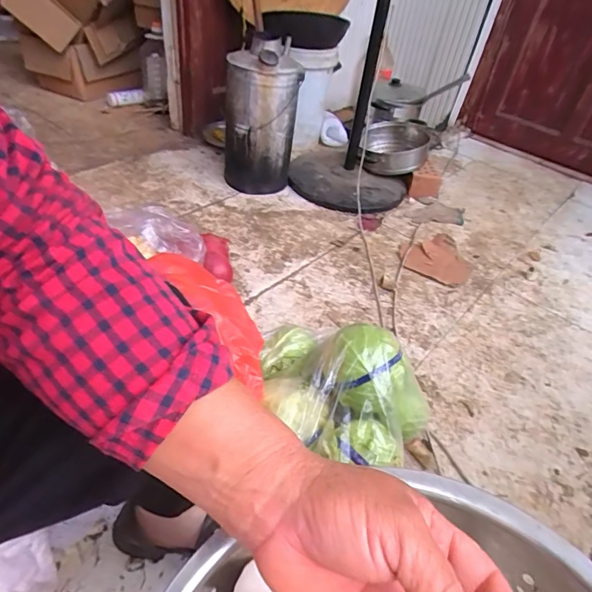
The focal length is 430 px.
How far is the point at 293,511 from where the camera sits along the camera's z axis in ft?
0.682

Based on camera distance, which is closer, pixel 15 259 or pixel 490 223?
pixel 15 259

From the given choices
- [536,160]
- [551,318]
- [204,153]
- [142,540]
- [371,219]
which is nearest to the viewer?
[142,540]

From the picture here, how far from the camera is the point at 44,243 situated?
234 millimetres

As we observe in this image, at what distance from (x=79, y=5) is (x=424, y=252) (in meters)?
1.372

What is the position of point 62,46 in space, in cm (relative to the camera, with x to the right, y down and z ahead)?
(-82.5, -88.1, 152.8)

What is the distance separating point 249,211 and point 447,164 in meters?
0.828

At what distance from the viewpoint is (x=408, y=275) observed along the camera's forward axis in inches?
45.20

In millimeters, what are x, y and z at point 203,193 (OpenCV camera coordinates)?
(-283, -315, 1324)

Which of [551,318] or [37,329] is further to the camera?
[551,318]

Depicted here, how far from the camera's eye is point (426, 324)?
3.377 ft

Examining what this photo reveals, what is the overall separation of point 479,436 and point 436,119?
4.319 feet

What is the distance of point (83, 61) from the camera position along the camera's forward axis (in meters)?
1.568

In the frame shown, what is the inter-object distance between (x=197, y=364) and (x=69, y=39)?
1737 mm

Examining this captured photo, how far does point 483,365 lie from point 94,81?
1.654 meters

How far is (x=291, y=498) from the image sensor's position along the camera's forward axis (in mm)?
211

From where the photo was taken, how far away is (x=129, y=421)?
222 mm

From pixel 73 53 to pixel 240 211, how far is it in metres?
0.925

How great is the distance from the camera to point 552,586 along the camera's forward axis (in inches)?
12.64

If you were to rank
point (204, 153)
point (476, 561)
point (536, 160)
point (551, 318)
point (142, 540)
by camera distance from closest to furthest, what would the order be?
1. point (476, 561)
2. point (142, 540)
3. point (551, 318)
4. point (204, 153)
5. point (536, 160)

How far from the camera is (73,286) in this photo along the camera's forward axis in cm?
23.6

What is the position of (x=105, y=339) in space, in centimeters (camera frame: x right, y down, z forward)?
(-10.2, 2.4, 23.2)

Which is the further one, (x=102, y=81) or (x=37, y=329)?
(x=102, y=81)
